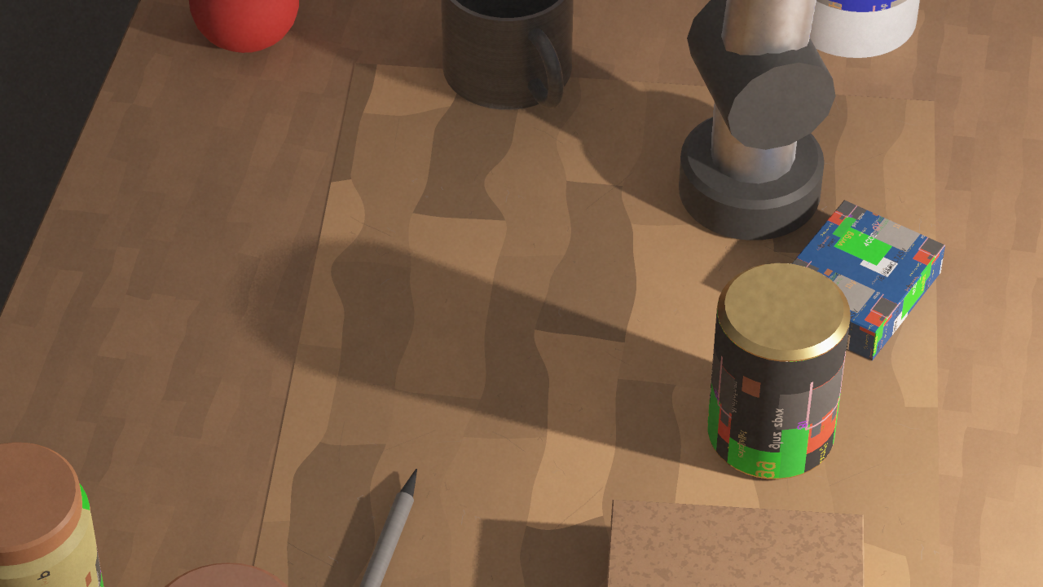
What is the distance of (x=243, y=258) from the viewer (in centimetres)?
171.9

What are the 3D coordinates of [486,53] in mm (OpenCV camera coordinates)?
(-22, -154, 1778)

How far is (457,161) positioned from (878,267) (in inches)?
11.15

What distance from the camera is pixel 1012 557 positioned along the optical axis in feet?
5.123

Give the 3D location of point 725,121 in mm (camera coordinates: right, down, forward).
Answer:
(122, -103, 1664)

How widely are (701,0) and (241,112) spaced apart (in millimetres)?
325

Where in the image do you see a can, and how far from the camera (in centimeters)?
[777, 370], 152.6 centimeters

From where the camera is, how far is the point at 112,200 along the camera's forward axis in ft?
5.751

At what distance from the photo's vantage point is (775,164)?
1707 millimetres

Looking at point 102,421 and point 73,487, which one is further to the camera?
point 102,421

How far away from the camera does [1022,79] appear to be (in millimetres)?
1833

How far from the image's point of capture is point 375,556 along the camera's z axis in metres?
1.547

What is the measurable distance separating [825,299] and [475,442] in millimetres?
224

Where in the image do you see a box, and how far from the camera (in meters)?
(873,271), 1.677 meters

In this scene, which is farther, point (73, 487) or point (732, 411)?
point (732, 411)

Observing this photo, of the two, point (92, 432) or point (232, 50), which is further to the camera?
point (232, 50)

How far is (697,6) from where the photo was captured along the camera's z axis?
1.882 meters

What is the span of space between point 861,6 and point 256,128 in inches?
15.84

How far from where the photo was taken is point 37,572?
56.45 inches
